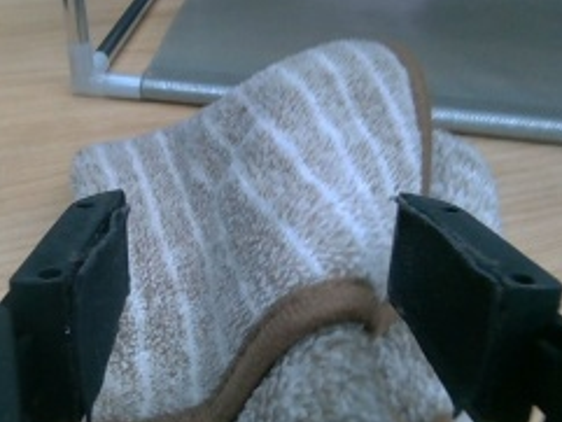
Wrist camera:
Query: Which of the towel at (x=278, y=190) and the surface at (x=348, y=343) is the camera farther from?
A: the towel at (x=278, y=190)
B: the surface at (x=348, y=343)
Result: A: the towel at (x=278, y=190)
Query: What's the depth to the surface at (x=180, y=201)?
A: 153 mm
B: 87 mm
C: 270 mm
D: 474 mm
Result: A: 153 mm
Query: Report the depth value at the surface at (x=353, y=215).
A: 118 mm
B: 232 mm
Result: A: 118 mm
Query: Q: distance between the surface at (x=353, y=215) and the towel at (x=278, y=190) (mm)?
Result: 19 mm
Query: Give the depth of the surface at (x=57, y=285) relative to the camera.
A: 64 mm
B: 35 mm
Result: A: 64 mm
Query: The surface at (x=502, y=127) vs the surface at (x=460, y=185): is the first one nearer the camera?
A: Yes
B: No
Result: B: No
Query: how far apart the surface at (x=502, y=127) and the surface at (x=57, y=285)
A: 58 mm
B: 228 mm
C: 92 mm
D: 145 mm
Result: B: 228 mm
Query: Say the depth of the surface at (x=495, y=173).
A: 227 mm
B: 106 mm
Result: A: 227 mm
